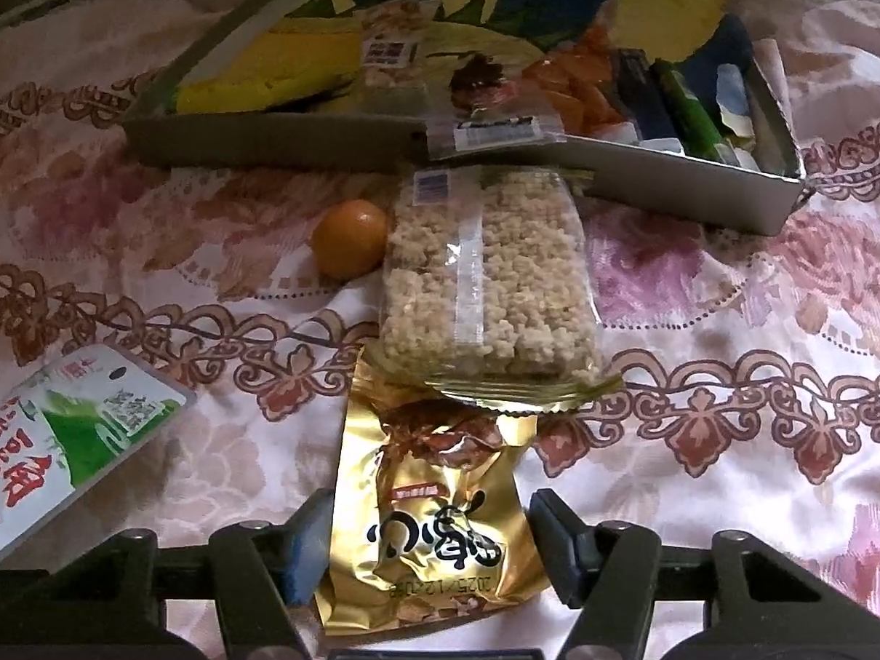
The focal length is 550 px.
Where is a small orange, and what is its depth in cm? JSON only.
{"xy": [350, 236], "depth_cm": 20.7}
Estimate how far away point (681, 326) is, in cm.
19.4
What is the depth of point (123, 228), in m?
0.240
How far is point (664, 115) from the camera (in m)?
0.249
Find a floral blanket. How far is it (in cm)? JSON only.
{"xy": [819, 394], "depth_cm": 17.1}
